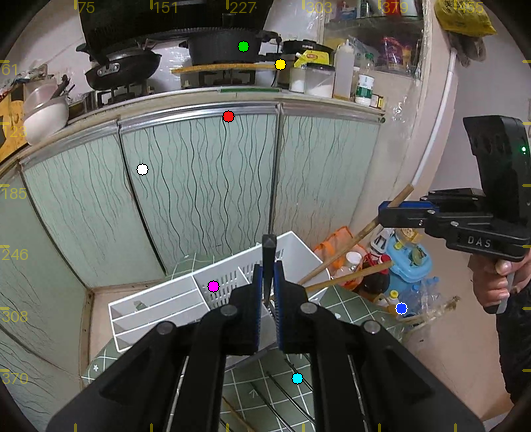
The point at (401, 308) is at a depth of 73.3 centimeters.
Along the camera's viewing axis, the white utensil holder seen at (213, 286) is 23.4 centimeters out.
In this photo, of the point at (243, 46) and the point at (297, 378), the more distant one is the point at (243, 46).
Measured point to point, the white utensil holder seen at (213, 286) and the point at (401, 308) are 92.0 centimeters apart.
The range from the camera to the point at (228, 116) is 49.3 centimeters.
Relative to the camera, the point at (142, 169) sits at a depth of 49.2 centimeters.
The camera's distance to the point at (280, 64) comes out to 68.2 centimeters.
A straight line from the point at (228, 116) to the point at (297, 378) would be 60.9 centimeters long.
